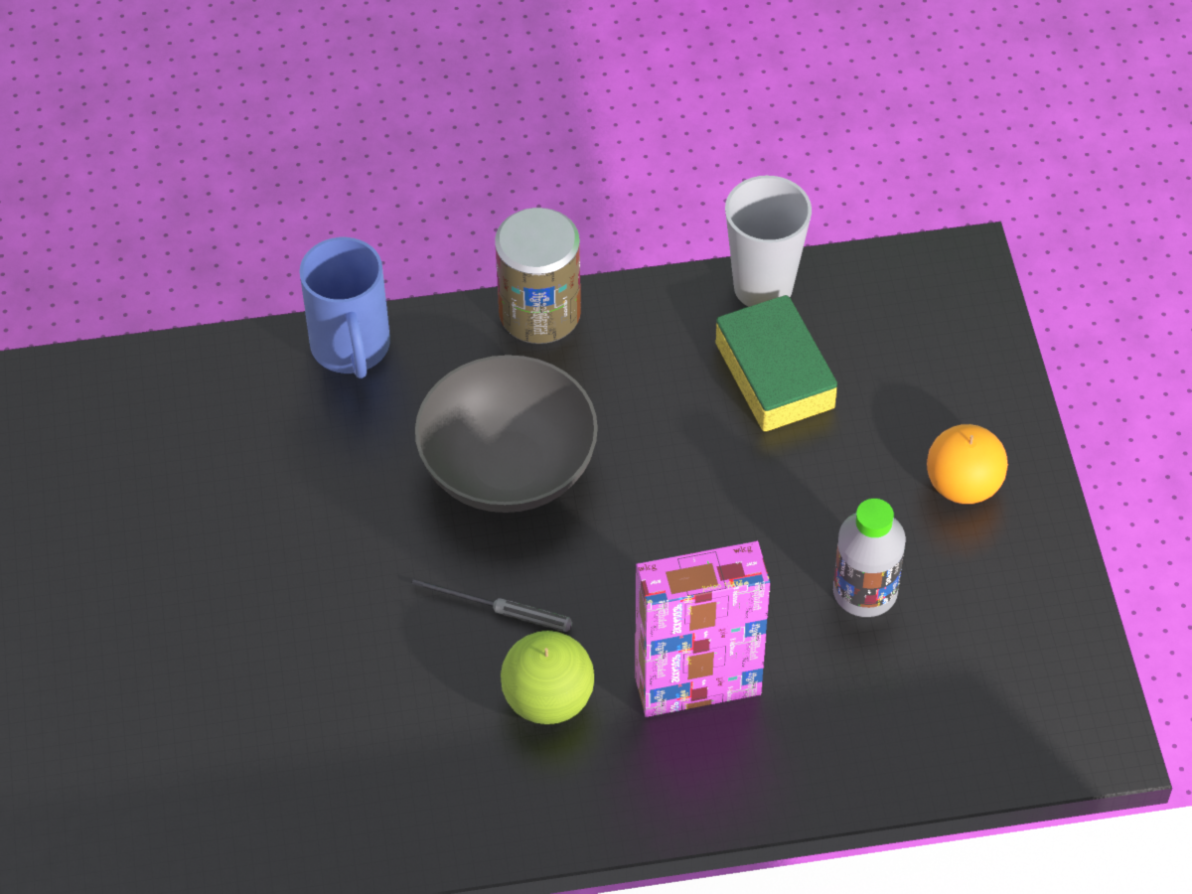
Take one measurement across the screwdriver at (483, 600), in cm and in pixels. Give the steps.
Real size: about 14.2 cm
Opposite edges: (412, 581), (571, 625)
Size in pixels = sqrt((571 - 412)^2 + (625 - 581)^2) = 165 px
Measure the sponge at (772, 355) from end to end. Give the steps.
Real size: about 11.4 cm
Opposite edges: (747, 307), (805, 417)
Size in pixels = sqrt((805 - 747)^2 + (417 - 307)^2) = 124 px
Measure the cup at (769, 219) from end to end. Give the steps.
Real size: about 10.8 cm
Opposite edges: (764, 176), (778, 296)
Size in pixels = sqrt((778 - 764)^2 + (296 - 176)^2) = 121 px
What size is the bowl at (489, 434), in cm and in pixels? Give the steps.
Real size: about 15.6 cm
Opposite edges: (415, 434), (596, 434)
Size in pixels = 596 - 415 = 181 px
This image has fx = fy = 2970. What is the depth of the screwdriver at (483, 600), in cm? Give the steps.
Depth = focal length * real size / size in pixels = 2970 * 14.2 / 165 = 255.6 cm
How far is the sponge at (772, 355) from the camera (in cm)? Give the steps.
Depth = focal length * real size / size in pixels = 2970 * 11.4 / 124 = 273.0 cm
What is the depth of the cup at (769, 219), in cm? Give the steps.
Depth = focal length * real size / size in pixels = 2970 * 10.8 / 121 = 265.1 cm
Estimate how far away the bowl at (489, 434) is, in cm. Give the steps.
Depth = focal length * real size / size in pixels = 2970 * 15.6 / 181 = 256.0 cm
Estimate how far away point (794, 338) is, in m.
2.626
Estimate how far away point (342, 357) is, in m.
2.633
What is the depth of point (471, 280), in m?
3.556
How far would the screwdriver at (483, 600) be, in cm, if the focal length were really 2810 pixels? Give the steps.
Depth = focal length * real size / size in pixels = 2810 * 14.2 / 165 = 241.8 cm
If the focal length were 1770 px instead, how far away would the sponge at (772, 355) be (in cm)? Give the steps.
Depth = focal length * real size / size in pixels = 1770 * 11.4 / 124 = 162.7 cm
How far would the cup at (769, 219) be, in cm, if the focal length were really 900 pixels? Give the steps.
Depth = focal length * real size / size in pixels = 900 * 10.8 / 121 = 80.3 cm
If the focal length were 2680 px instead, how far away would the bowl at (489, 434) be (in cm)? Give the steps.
Depth = focal length * real size / size in pixels = 2680 * 15.6 / 181 = 231.0 cm
